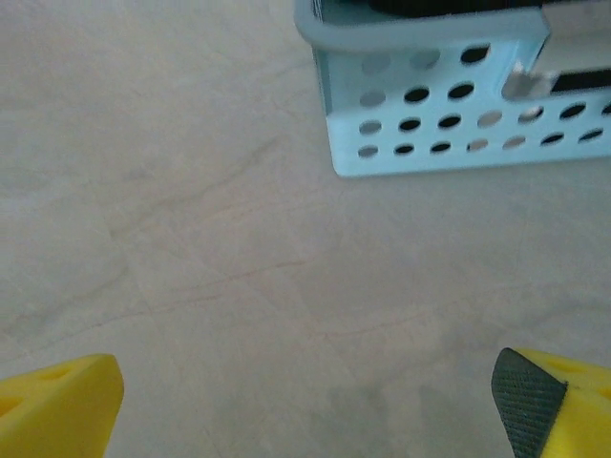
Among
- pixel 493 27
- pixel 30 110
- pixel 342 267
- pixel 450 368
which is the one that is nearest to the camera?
pixel 493 27

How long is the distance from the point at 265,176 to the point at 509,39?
11.6 cm

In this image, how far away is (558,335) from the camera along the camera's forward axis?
142mm

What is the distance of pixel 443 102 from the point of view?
5.29 inches

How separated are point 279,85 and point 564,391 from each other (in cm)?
19.6

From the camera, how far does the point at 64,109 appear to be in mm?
226

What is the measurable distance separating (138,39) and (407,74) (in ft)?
0.68

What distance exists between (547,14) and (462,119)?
0.147 ft

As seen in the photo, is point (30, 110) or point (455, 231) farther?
point (30, 110)

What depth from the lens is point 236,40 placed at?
0.780 ft

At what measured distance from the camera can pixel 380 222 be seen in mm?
170

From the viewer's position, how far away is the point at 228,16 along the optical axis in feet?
0.82

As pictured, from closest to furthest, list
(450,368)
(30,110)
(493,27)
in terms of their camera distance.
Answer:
1. (493,27)
2. (450,368)
3. (30,110)

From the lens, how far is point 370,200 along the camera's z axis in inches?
6.92

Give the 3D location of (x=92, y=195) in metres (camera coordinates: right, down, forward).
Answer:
(-0.109, -0.018, 0.194)

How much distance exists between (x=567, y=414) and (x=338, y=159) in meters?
0.13

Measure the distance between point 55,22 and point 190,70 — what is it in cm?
12.6

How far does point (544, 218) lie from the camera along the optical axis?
0.16 metres

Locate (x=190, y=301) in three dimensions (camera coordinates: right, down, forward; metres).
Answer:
(-0.048, 0.031, 0.163)

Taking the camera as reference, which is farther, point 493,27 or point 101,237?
point 101,237

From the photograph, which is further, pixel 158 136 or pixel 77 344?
pixel 158 136

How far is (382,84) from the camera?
0.13m

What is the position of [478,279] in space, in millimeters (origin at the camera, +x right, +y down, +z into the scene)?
(74, 20, 154)
